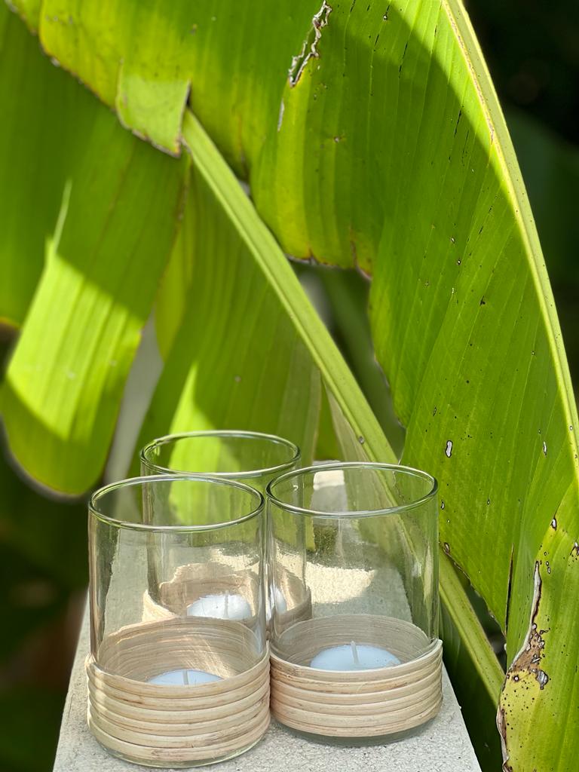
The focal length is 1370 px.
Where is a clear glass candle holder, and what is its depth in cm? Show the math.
Pixel: (355, 599)
Edges: (353, 462), (357, 736)
Apparent span = √((357 − 353)² + (736 − 462)²) = 274 px
True span ≈ 12.0 cm
Distance from the camera = focal length × true span ÷ apparent span = 1370 × 12.0 ÷ 274 = 60.0 cm
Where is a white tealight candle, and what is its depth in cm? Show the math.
Pixel: (353, 657)
Edges: (312, 660), (396, 657)
Apparent span = √((396 − 312)² + (660 − 657)²) = 84 px
True span ≈ 3.7 cm
Distance from the camera = focal length × true span ÷ apparent span = 1370 × 3.7 ÷ 84 = 60.3 cm
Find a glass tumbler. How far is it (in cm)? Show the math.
Pixel: (188, 644)
Edges: (177, 475), (179, 764)
Apparent span = √((179 − 177)² + (764 − 475)²) = 289 px
True span ≈ 12.4 cm
Distance from the camera = focal length × true span ÷ apparent span = 1370 × 12.4 ÷ 289 = 58.8 cm
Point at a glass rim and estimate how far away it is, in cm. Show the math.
Pixel: (172, 479)
Edges: (89, 503), (263, 503)
Apparent span = 263 − 89 = 174 px
True span ≈ 7.5 cm
Distance from the camera = focal length × true span ÷ apparent span = 1370 × 7.5 ÷ 174 = 59.1 cm
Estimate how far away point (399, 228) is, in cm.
65.5
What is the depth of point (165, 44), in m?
0.753
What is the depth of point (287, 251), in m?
0.748
